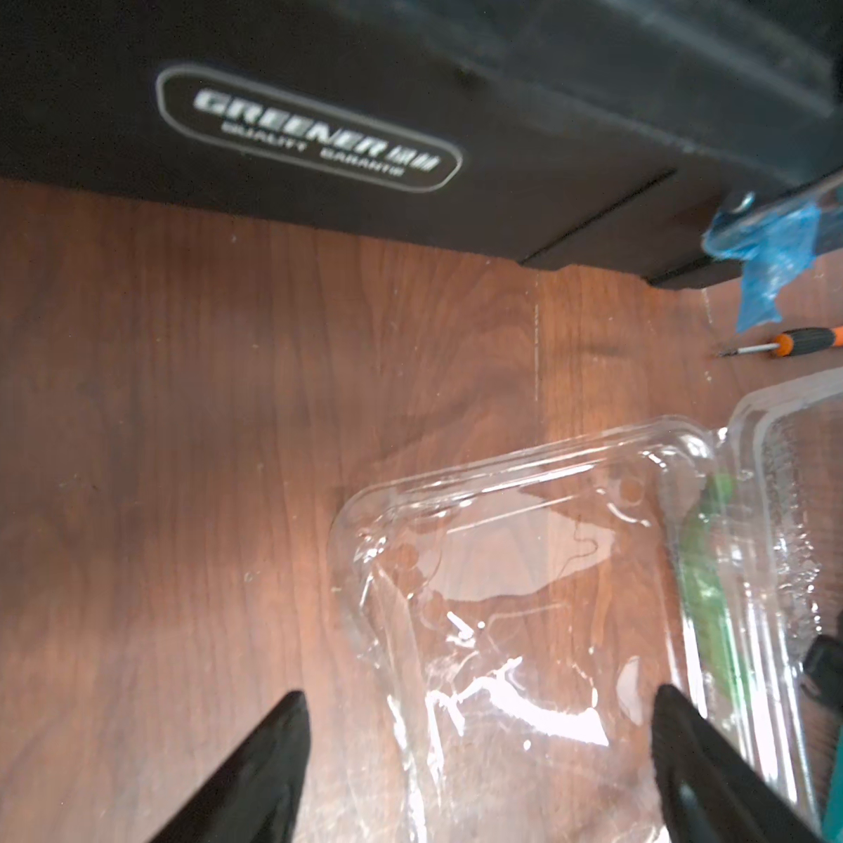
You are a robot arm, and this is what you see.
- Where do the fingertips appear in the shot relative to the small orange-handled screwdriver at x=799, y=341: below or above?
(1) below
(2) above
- 1
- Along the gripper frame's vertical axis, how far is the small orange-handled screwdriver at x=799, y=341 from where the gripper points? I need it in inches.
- up 0.5 inches
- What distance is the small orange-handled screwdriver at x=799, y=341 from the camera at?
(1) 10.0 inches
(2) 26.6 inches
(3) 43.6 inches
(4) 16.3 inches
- 1
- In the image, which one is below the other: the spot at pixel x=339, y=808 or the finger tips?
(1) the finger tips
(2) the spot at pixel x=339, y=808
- 2
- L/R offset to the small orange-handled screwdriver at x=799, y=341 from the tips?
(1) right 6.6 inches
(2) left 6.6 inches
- 1
